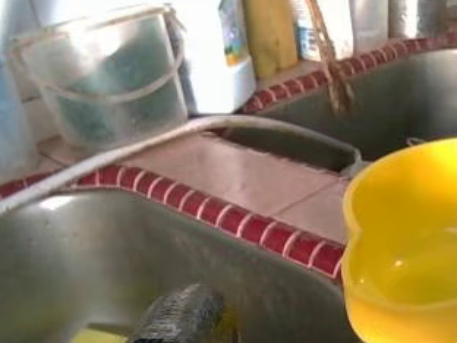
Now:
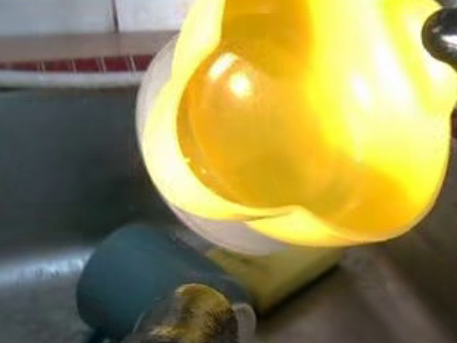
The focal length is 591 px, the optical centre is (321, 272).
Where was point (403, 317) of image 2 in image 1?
out of view
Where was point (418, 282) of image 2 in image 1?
out of view
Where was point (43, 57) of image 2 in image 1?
out of view
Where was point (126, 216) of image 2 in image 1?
out of view
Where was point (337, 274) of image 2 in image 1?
out of view
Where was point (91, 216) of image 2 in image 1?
out of view
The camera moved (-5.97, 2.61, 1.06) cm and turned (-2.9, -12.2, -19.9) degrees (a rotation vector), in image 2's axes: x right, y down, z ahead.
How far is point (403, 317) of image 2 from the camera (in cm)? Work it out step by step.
In image 1: out of view, so can't triangulate
Depth ≈ 42.8 cm
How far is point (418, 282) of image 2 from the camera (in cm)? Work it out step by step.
In image 1: out of view, so can't triangulate
Depth ≈ 42.6 cm
